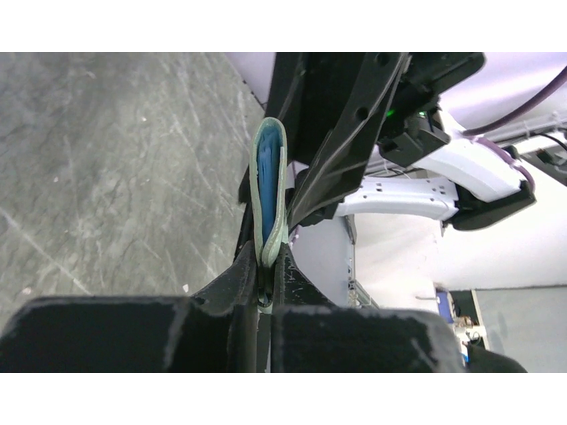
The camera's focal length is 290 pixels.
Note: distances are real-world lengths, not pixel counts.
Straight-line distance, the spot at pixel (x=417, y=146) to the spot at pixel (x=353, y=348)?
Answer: That's roughly 31.5 centimetres.
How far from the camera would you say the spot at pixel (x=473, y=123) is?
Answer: About 65.4 centimetres.
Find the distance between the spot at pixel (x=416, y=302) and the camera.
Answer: I'd estimate 222.1 centimetres.
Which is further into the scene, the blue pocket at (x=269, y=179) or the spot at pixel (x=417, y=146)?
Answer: Looks like the spot at pixel (x=417, y=146).
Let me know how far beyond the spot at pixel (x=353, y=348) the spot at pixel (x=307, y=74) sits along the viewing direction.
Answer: I'd say 16.7 centimetres.
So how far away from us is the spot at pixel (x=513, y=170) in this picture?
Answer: It's roughly 39.5 centimetres from the lens.
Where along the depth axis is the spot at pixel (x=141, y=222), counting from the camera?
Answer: 32.9 centimetres, roughly.
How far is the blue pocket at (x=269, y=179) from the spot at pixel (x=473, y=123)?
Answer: Around 71.1 centimetres.
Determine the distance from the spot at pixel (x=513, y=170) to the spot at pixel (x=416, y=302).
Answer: Straight line: 209.6 centimetres.
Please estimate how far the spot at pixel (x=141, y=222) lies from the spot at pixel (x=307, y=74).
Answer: About 24.6 centimetres, straight-line.
